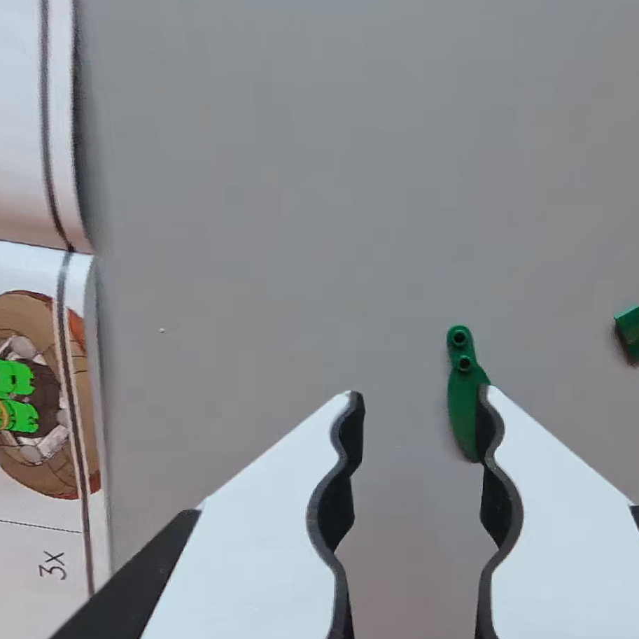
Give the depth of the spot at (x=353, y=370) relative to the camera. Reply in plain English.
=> Its depth is about 184 millimeters.
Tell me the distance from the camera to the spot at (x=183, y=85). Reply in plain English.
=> Estimated at 177 millimeters.
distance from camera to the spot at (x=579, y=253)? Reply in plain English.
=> The spot at (x=579, y=253) sits about 165 millimeters away.
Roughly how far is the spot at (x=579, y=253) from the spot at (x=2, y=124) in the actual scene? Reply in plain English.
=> I get 161 millimeters.
